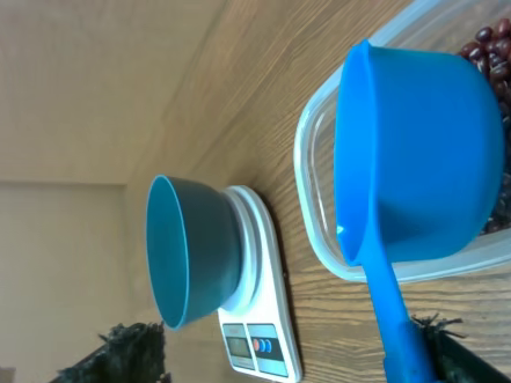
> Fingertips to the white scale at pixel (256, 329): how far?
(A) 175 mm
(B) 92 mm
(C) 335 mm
(C)
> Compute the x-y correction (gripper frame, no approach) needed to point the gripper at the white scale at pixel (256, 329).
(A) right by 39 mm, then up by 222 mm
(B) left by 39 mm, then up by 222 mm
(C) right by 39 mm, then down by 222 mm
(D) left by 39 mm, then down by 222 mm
(D)
